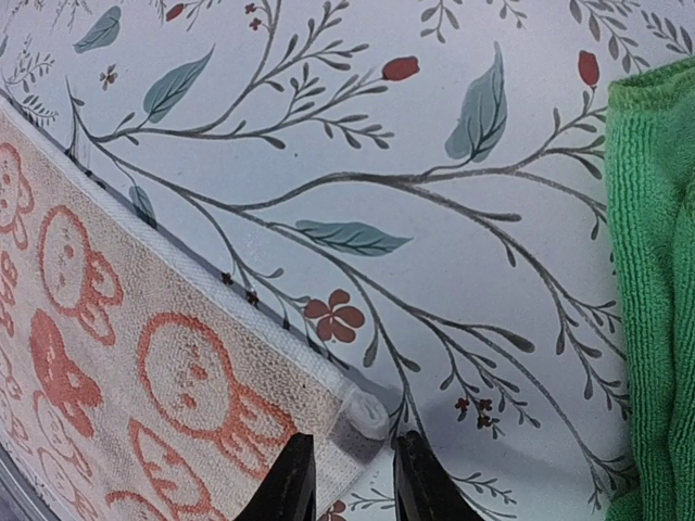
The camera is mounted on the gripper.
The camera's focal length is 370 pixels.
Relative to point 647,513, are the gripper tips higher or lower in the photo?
higher
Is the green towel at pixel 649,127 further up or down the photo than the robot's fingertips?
up
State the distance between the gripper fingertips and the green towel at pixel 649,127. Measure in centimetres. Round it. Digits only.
11
